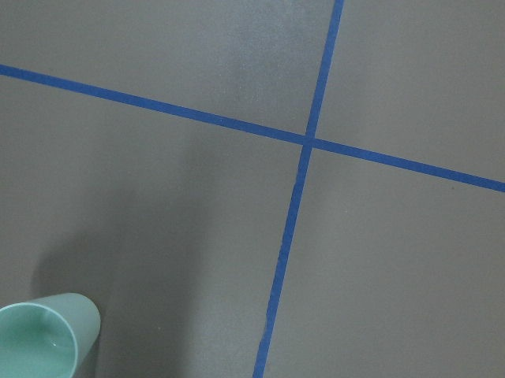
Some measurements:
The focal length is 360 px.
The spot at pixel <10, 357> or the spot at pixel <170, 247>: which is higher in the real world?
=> The spot at pixel <10, 357> is higher.
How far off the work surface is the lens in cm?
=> It's 36.9 centimeters up.
